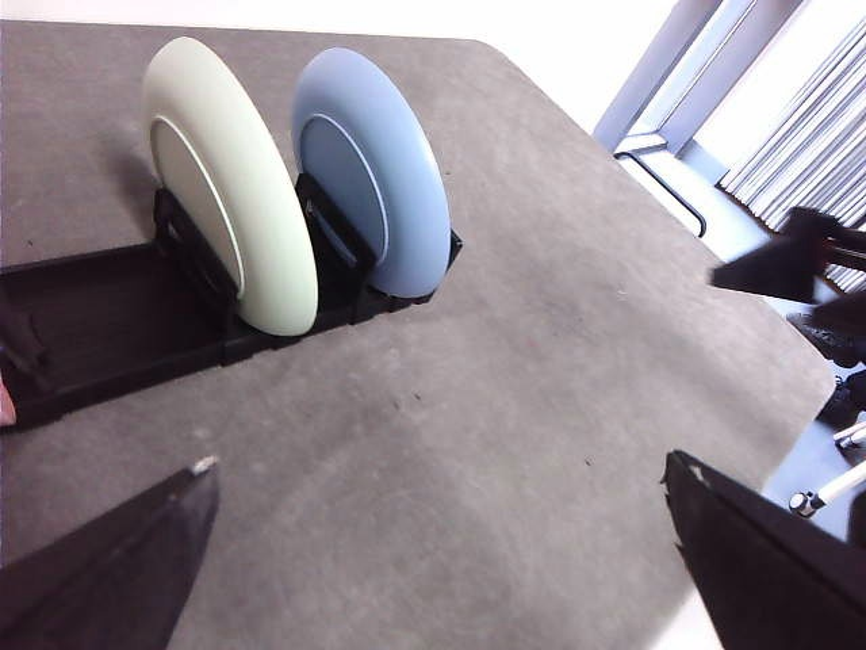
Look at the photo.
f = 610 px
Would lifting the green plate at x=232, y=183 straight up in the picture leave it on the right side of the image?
No.
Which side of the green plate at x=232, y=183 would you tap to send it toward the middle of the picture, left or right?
Left.
